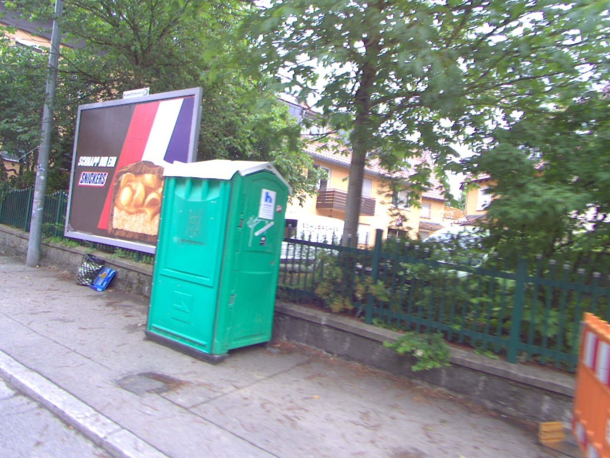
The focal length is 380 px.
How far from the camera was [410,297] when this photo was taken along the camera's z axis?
5109mm

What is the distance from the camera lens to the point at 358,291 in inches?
179

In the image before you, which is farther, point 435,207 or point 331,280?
point 435,207

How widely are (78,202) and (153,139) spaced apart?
2.57m

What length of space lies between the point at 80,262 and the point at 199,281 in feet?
16.6

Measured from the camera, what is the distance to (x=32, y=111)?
8.78 m

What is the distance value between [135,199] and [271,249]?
383 centimetres

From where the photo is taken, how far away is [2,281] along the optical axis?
6752 mm

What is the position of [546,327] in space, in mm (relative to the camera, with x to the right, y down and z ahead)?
(2403, 941, 3723)

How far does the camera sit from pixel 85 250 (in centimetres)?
783

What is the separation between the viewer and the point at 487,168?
353 cm

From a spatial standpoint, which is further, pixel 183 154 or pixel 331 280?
pixel 183 154

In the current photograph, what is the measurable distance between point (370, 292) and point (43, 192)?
7.82 meters

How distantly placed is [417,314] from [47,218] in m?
9.07

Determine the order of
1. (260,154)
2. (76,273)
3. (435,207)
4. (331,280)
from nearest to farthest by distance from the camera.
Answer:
(331,280) < (76,273) < (260,154) < (435,207)

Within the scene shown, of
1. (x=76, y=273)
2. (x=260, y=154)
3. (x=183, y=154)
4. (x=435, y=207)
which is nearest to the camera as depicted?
(x=183, y=154)

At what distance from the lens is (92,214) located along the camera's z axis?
771 centimetres

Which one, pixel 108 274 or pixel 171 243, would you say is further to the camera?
pixel 108 274

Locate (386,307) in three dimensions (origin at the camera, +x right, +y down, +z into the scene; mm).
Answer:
(1059, 991, 4904)

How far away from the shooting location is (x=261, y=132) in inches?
165

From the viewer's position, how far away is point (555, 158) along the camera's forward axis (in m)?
4.08

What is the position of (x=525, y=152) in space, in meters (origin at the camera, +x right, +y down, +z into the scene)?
(1.98, -0.66, 3.40)

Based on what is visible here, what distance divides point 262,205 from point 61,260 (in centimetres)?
624
